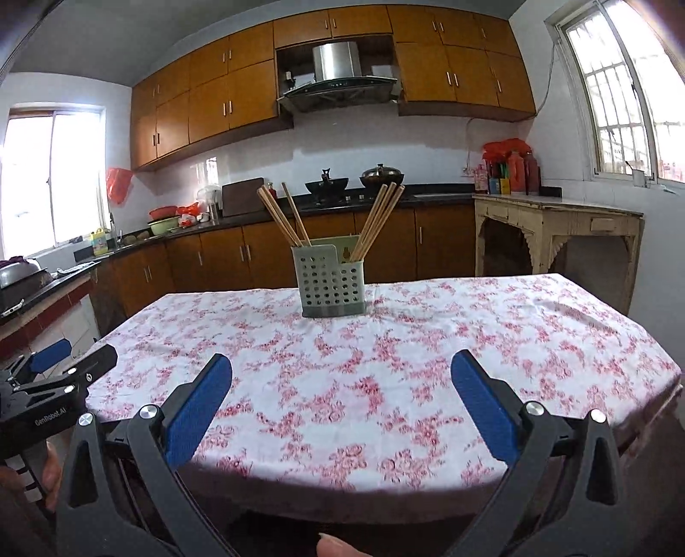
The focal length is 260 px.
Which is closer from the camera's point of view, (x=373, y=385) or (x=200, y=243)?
(x=373, y=385)

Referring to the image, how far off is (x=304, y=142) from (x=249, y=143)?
1.701 ft

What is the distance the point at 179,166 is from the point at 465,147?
2.718 m

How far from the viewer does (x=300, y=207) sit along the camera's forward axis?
1845 mm

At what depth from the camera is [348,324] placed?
0.479m

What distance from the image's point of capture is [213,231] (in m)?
1.718

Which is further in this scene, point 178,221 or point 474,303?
point 178,221

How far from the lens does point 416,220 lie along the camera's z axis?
1580mm

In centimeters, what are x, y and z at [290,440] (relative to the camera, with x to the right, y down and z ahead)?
(-5.5, 17.3, 24.2)

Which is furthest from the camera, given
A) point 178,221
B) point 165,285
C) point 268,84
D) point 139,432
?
point 178,221

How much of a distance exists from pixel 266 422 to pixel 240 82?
221.7 centimetres

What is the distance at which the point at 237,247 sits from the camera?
5.702 feet

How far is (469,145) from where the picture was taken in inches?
73.35

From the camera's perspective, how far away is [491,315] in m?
0.443

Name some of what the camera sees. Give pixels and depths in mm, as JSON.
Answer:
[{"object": "floral tablecloth", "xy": [385, 369], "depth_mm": 346}]

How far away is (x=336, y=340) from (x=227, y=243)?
156.8 centimetres

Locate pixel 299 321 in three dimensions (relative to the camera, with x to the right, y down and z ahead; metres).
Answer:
(-0.084, 0.084, 0.504)

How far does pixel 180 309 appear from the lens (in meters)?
0.608
